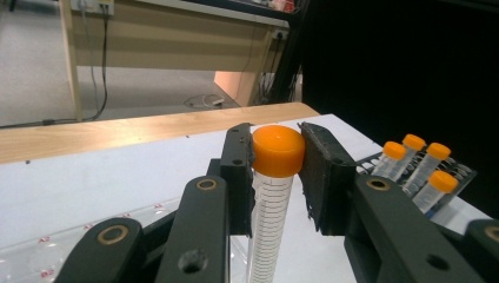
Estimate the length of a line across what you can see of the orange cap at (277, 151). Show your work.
Actual size ≈ 1.9 cm
Endpoints: (254, 151), (304, 151)
Apparent size = 304 - 254 = 50 px
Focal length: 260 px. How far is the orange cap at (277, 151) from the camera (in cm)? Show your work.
Depth = focal length × actual size / apparent size = 260 × 1.9 / 50 = 9.9 cm
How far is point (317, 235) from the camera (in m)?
0.31
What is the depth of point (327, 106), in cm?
140.3
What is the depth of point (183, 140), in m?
0.40
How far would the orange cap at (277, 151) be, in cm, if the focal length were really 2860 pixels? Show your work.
Depth = focal length × actual size / apparent size = 2860 × 1.9 / 50 = 108.7 cm
